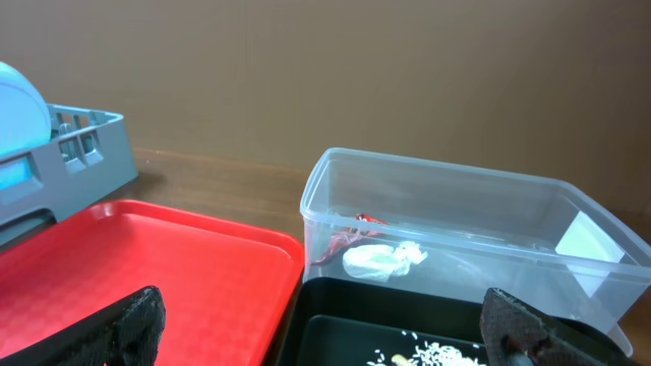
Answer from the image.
gripper translation to the black tray near <353, 315> (cm; use signs: + is left and up and forward): (-2.9, -17.7, 16.3)
